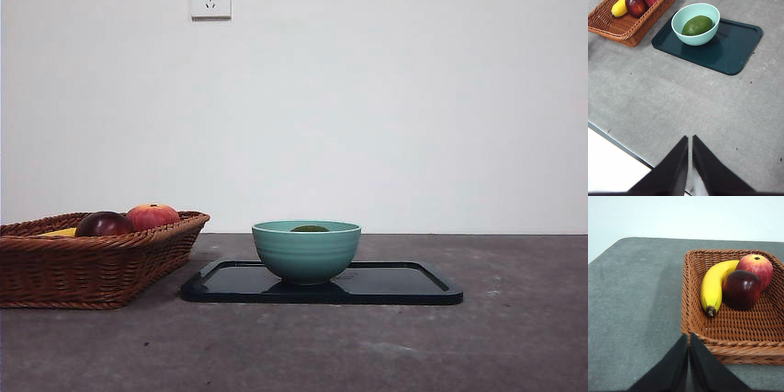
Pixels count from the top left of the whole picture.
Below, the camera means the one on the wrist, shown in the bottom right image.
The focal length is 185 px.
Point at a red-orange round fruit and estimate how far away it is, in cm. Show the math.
Pixel: (756, 268)
Edges: (744, 257), (770, 282)
Apparent size = √((770 - 744)² + (282 - 257)²) = 36 px
Actual size ≈ 6.7 cm
Distance = focal length × actual size / apparent size = 185 × 6.7 / 36 = 34.4 cm
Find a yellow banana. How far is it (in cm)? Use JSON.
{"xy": [715, 285], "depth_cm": 31.8}
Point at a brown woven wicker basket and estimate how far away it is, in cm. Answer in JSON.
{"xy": [747, 322], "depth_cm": 30.0}
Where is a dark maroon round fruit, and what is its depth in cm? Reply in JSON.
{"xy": [741, 289], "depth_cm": 29.8}
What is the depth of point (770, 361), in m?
0.235
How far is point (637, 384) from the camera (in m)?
0.071
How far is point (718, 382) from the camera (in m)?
0.071
